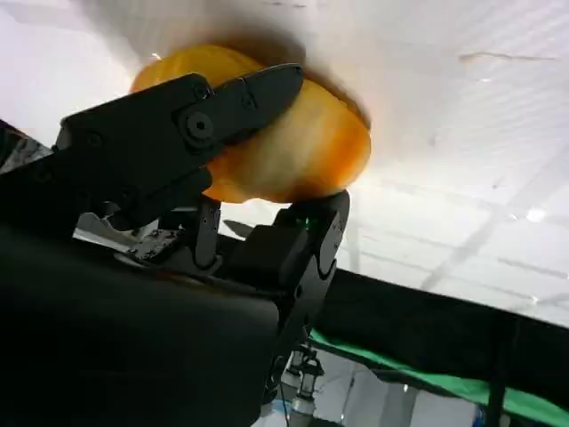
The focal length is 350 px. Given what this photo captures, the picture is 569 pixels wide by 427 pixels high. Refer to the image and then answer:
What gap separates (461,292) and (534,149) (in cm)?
29.0

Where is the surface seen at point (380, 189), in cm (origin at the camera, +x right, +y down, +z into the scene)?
(5.8, -1.6, 20.9)

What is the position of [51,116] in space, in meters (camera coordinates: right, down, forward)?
(-0.187, -0.081, 0.277)

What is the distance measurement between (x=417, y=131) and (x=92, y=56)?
16.1 cm

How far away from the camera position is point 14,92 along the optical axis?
255 millimetres

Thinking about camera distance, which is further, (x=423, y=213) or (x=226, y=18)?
(x=423, y=213)

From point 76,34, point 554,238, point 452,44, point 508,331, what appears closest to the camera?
point 452,44

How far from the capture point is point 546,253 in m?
0.216

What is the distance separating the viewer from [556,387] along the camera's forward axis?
2.017ft

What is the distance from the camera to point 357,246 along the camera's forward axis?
0.347 m

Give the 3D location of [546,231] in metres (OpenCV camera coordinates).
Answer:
(0.144, 0.008, 0.189)

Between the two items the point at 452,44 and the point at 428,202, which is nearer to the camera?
the point at 452,44

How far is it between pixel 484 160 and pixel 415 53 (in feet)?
0.214

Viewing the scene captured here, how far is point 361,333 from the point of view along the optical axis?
0.729 meters

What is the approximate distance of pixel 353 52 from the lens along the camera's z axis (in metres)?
0.117

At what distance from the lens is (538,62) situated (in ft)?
0.321

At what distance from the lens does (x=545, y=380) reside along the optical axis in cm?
62.3

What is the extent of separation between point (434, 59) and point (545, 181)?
0.275ft

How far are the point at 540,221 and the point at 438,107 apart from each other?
0.105 meters

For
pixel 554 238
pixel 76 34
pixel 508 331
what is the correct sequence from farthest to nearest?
1. pixel 508 331
2. pixel 554 238
3. pixel 76 34

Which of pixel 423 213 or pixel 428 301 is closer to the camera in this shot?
pixel 423 213

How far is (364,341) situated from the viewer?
72.4 cm

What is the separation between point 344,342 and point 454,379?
0.725ft
